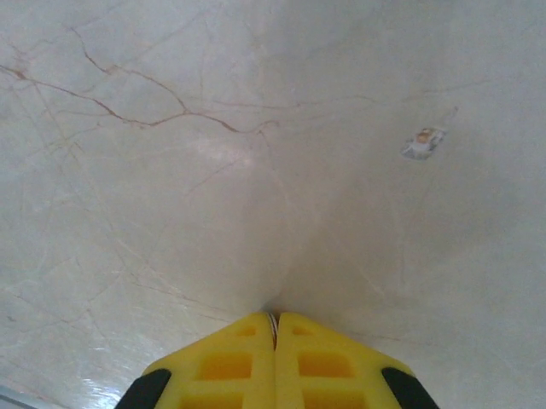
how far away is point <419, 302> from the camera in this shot Depth: 82 mm.
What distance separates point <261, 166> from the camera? I'd estimate 73 mm.
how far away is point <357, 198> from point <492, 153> About 26 mm, straight-line.
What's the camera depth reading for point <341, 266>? I'd say 81 mm.
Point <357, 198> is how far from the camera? 72 mm or so.
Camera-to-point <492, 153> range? 62 mm or so.
